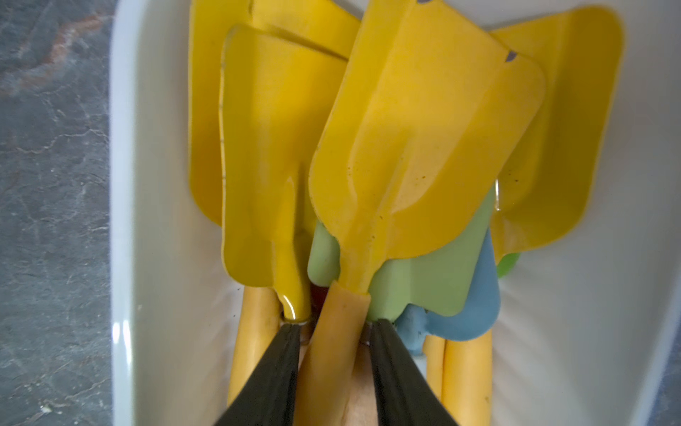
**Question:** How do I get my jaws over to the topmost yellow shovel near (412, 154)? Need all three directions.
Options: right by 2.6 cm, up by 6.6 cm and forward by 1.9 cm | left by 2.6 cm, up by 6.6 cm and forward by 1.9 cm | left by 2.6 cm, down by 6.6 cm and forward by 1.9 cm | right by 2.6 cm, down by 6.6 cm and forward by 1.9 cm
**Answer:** right by 2.6 cm, up by 6.6 cm and forward by 1.9 cm

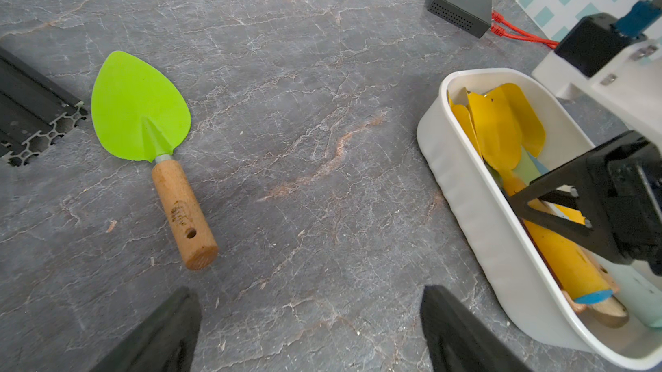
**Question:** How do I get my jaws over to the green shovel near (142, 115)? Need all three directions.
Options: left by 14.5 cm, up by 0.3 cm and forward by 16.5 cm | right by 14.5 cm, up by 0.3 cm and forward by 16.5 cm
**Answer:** left by 14.5 cm, up by 0.3 cm and forward by 16.5 cm

